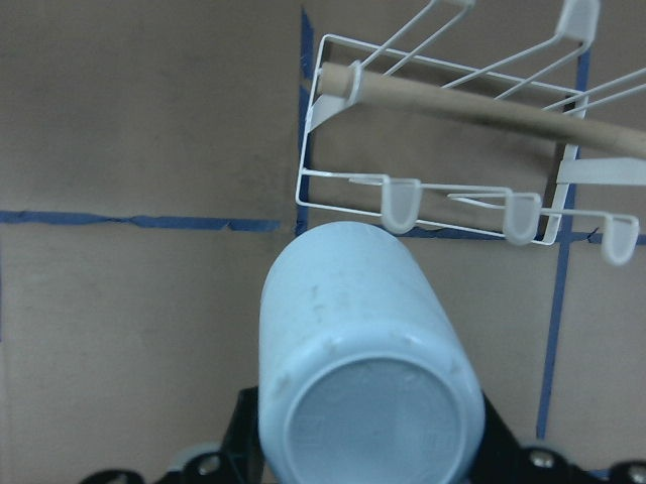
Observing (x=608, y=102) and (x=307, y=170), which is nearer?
(x=307, y=170)

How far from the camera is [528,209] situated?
0.244 meters

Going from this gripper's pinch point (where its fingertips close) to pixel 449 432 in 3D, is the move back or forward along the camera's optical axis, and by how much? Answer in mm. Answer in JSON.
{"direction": "back", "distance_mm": 42}

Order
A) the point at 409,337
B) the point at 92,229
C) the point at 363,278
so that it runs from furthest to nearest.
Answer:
the point at 92,229 > the point at 363,278 > the point at 409,337

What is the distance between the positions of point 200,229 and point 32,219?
0.126 m

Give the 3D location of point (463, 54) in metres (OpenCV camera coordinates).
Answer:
(0.110, -0.151, 0.381)

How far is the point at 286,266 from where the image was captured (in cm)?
15.4

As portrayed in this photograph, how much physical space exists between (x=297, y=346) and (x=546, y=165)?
363 millimetres

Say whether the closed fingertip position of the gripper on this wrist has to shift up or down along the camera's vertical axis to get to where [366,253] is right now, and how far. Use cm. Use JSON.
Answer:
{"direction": "up", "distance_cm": 5.5}

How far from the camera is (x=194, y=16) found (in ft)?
1.152

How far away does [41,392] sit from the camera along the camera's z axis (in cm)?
37.9

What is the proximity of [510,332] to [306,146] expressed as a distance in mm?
248

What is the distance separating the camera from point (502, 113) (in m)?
0.212

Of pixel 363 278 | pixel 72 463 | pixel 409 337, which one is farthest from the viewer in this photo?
pixel 72 463

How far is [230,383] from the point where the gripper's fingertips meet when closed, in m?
0.265

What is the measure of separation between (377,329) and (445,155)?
12.08 inches

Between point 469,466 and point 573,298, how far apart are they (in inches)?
14.03

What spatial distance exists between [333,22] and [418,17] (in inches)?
2.67

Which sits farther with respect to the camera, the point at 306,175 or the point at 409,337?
the point at 306,175

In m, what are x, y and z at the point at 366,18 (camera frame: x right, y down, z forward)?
(0.030, -0.174, 0.367)

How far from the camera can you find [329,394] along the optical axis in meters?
0.112

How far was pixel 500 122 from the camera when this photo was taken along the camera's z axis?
0.706 ft

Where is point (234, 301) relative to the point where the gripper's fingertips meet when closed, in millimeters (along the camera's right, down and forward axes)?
(-89, -8, 229)

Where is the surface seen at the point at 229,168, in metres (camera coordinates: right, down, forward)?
(-0.079, -0.056, 0.371)

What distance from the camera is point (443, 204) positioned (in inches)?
15.67

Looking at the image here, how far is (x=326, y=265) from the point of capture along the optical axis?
0.463 feet

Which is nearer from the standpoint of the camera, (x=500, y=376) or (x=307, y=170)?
(x=307, y=170)
